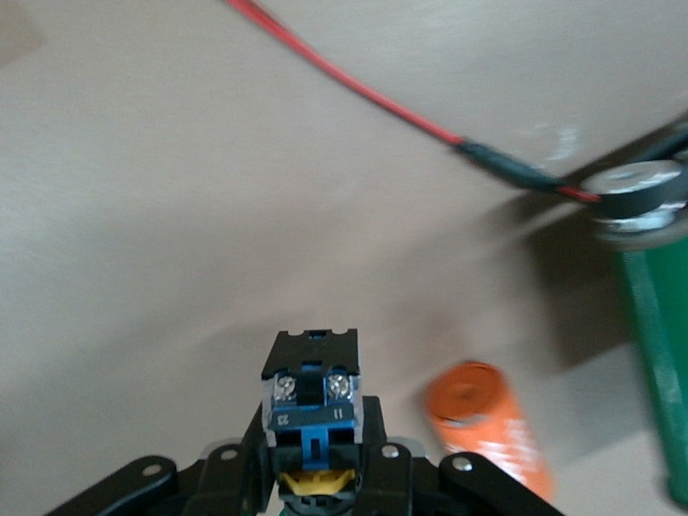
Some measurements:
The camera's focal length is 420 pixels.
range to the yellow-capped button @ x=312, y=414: 0.120 meters
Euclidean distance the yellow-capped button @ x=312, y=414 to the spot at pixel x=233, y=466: 0.025 meters
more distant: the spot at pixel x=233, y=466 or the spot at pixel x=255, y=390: the spot at pixel x=255, y=390
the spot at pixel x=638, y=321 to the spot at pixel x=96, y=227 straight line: 0.246 meters
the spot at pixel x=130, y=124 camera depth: 0.183 meters
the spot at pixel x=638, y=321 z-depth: 0.178 meters
